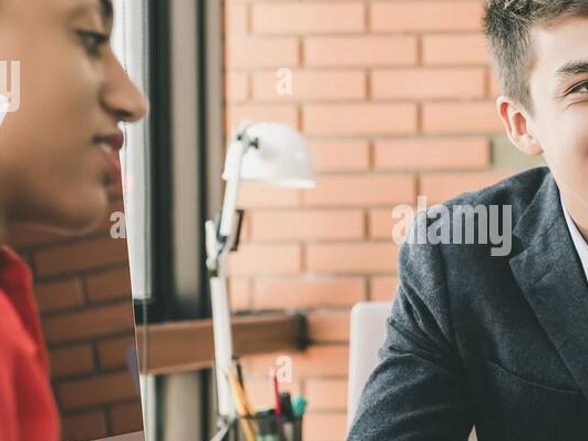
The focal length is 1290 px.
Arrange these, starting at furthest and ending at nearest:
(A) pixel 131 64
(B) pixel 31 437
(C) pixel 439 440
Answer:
(A) pixel 131 64 > (C) pixel 439 440 > (B) pixel 31 437

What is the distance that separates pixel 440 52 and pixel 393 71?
0.12 meters

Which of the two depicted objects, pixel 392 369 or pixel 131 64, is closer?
pixel 392 369

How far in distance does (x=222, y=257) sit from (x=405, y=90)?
2.57 ft

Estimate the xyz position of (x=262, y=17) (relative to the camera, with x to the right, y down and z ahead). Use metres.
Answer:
(-0.07, -0.47, 3.06)

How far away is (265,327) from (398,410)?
1469 millimetres

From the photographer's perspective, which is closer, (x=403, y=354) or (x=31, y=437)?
(x=31, y=437)

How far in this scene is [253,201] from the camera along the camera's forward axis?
3.05 metres

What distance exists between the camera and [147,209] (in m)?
3.04

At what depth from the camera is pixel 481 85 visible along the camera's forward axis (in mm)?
2969

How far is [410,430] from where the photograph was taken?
1.38 meters

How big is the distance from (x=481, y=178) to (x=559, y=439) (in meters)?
1.56

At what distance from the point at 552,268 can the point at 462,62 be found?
5.13 feet

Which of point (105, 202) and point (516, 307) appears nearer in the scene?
point (105, 202)

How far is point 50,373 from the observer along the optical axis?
807mm

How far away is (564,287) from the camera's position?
1456 mm

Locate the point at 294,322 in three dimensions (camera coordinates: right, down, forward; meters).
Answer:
(0.00, 0.24, 3.00)

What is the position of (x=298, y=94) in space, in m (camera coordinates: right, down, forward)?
(0.01, -0.29, 3.04)

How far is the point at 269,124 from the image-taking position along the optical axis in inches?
100.0

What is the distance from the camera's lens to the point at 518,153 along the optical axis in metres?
2.93

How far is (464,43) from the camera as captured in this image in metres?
2.98

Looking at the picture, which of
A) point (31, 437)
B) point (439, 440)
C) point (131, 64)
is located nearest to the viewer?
point (31, 437)

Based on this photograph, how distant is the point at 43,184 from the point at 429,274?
89cm
